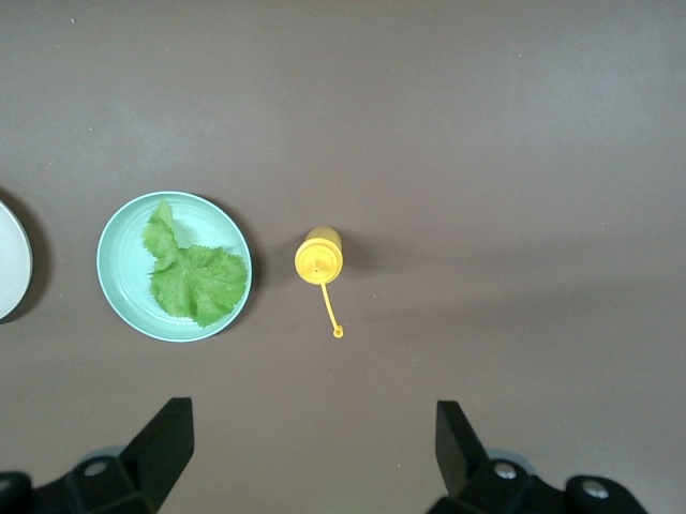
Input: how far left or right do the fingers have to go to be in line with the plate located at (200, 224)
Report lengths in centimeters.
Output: Left by 17.3 cm
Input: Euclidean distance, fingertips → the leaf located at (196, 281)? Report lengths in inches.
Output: 16.7 in
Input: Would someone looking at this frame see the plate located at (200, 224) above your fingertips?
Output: Yes
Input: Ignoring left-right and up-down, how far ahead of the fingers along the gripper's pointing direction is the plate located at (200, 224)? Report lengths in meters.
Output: 0.385 m
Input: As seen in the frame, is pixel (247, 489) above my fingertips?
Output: No
